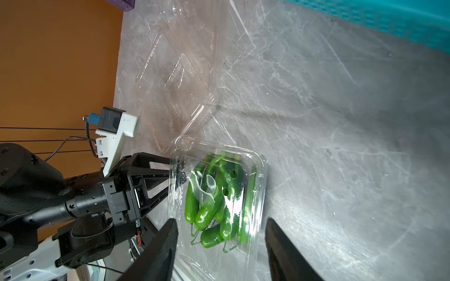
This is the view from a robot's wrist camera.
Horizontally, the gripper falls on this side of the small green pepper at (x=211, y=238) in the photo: right
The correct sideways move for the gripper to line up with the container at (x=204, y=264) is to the left.
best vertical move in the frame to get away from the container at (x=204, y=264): up
